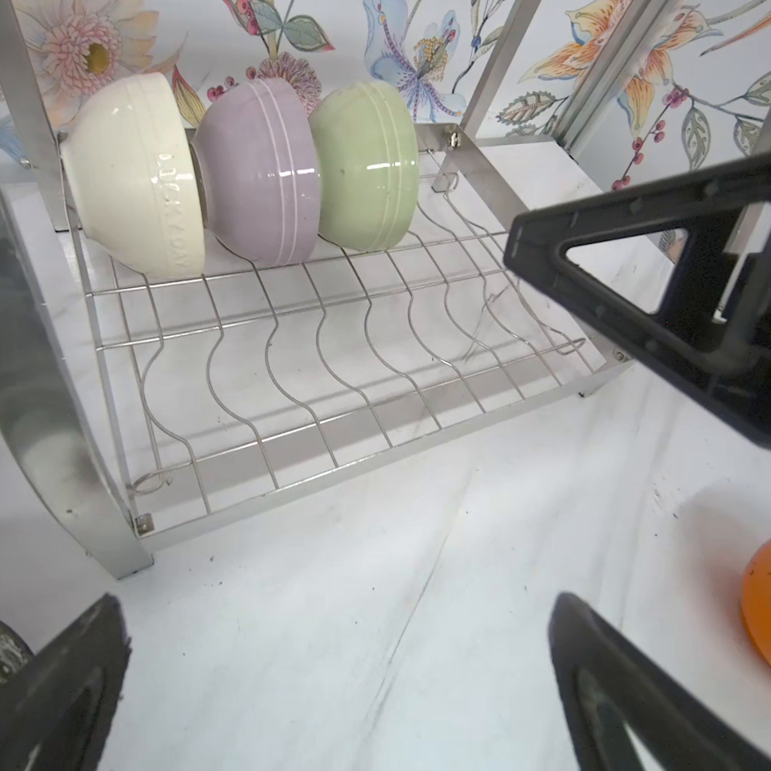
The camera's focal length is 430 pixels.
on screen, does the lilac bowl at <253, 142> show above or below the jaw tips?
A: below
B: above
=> B: above
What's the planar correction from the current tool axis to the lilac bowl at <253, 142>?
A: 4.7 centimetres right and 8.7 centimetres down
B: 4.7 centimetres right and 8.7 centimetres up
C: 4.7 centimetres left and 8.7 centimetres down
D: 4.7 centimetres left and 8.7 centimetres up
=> D: 4.7 centimetres left and 8.7 centimetres up
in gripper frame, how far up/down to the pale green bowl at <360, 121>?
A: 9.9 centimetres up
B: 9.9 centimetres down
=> A: 9.9 centimetres up
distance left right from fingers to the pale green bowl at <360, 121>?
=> 1.8 centimetres right
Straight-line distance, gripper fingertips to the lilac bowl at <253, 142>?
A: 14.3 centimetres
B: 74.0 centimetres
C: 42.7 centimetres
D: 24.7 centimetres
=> D: 24.7 centimetres
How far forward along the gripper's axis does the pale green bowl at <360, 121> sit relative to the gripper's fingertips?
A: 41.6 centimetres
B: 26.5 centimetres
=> B: 26.5 centimetres
